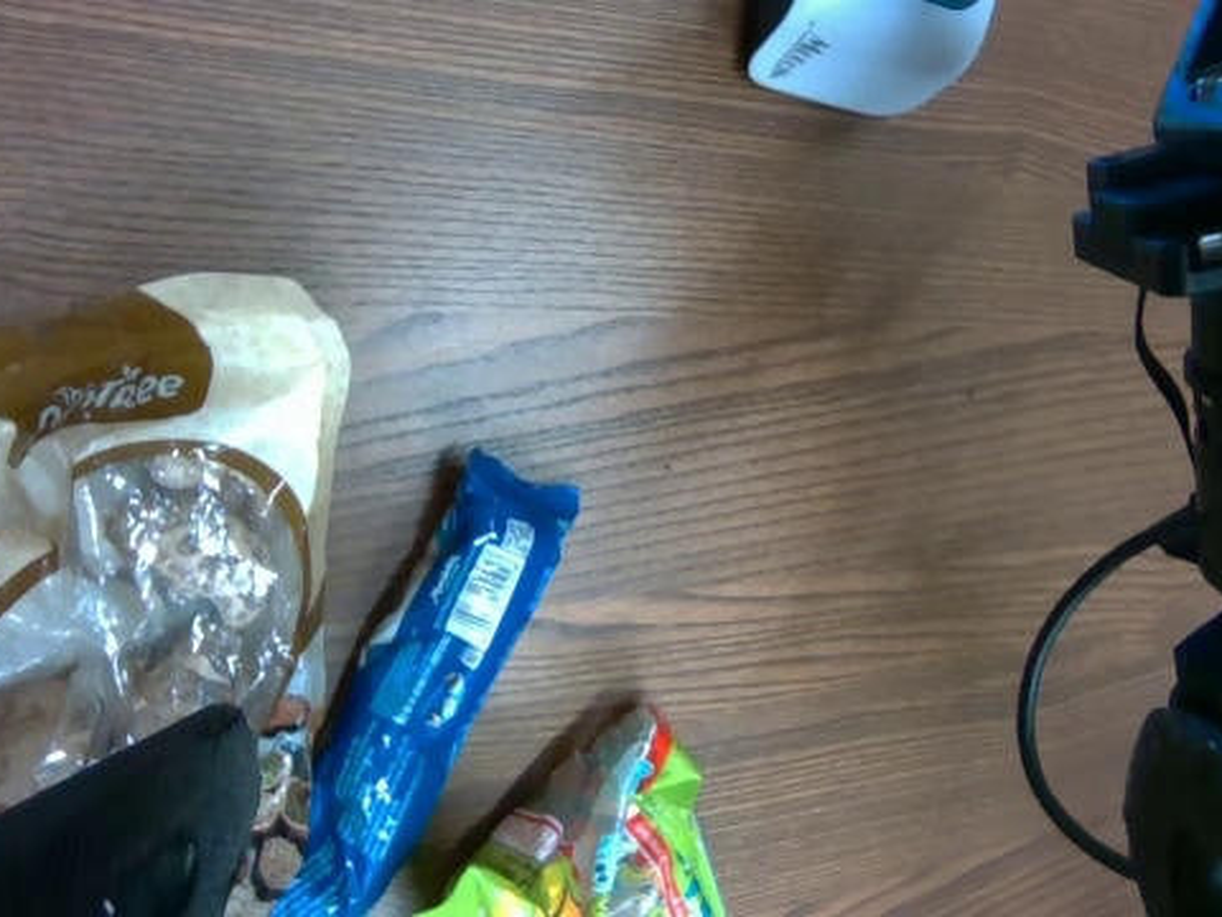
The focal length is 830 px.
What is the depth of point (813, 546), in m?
0.395
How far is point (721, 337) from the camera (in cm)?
37.0
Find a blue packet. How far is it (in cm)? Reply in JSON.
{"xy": [436, 650], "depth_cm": 29.3}
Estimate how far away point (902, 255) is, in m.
0.405
